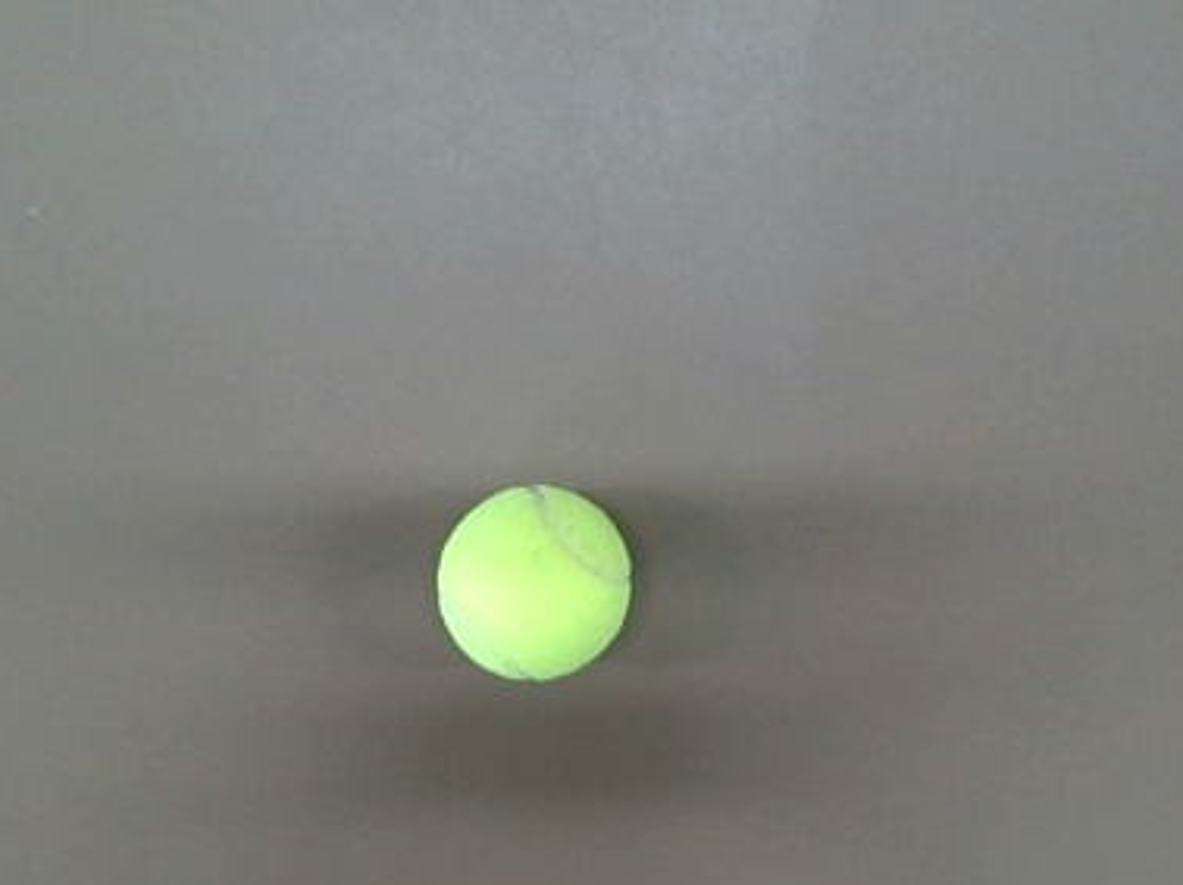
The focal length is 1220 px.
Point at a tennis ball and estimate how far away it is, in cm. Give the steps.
Position in the image: (539, 564)
Edge pixels: (535, 486), (535, 680)
Size in pixels = 680 - 486 = 194 px
Actual size ≈ 6.6 cm
Depth = focal length × actual size / size in pixels = 1220 × 6.6 / 194 = 41.5 cm
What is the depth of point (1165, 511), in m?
0.437
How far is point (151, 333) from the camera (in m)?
0.426
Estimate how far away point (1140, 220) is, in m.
0.414
